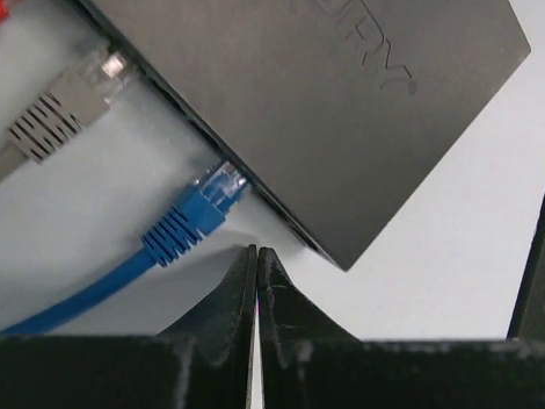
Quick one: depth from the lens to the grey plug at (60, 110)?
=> Approx. 11.3 centimetres
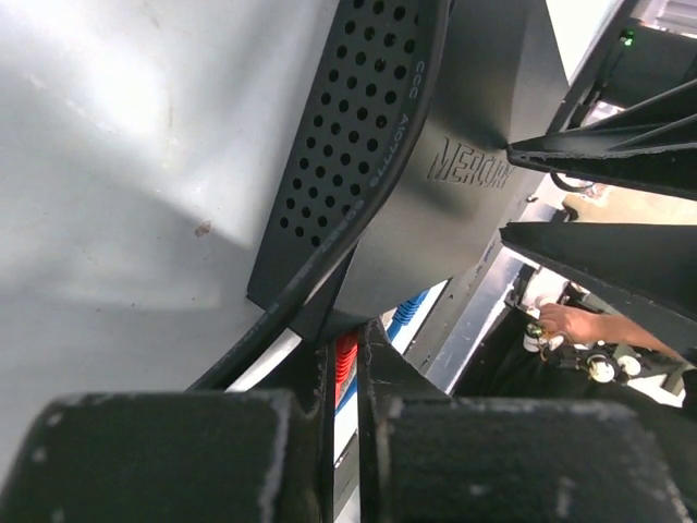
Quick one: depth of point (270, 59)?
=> Approx. 8.2 centimetres
